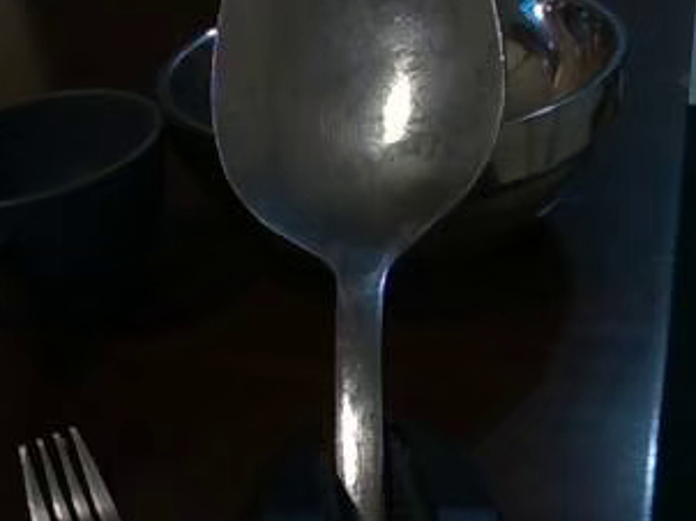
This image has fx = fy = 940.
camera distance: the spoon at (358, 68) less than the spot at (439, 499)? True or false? False.
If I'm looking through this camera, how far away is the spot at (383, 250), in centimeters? Approximately 13.2 cm.
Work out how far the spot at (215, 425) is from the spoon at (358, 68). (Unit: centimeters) The distance is about 16.6 cm.
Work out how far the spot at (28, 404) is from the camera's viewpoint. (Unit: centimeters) 29.6 cm or so.
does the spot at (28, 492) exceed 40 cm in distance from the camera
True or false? False.
